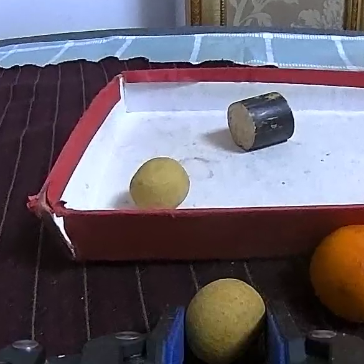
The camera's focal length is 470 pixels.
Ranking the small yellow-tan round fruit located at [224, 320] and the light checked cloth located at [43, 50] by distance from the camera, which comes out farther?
The light checked cloth
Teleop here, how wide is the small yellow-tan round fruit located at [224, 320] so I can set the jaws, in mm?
About 24 mm
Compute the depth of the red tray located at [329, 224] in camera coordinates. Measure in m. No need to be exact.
About 0.20 m
